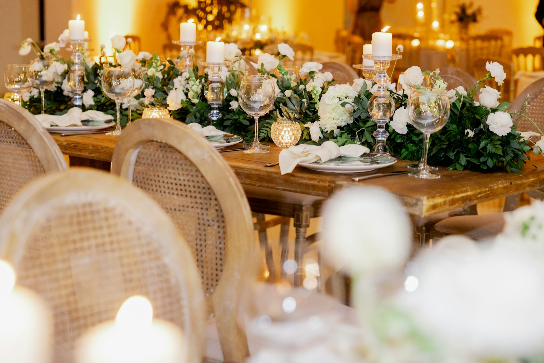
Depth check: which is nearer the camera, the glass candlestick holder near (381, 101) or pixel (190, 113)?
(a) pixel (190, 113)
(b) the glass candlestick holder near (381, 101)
b
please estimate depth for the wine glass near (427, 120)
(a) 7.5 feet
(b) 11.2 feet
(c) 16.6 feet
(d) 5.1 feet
a
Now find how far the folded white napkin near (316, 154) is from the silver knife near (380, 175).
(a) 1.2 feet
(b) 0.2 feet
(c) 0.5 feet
c
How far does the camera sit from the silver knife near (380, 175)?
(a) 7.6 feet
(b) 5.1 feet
a
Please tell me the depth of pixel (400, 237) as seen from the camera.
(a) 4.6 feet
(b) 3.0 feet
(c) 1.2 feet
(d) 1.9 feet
a
